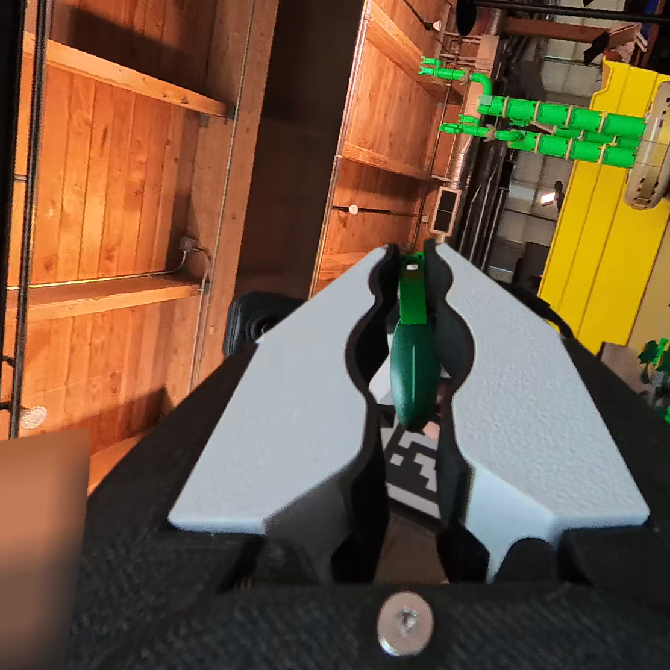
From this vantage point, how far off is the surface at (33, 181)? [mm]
2290mm
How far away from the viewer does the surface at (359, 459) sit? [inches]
2.9in
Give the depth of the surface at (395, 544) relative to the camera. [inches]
65.3in
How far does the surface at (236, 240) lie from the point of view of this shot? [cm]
359.1cm
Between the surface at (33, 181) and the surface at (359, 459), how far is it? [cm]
265.1cm
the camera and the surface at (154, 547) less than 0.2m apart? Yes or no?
yes
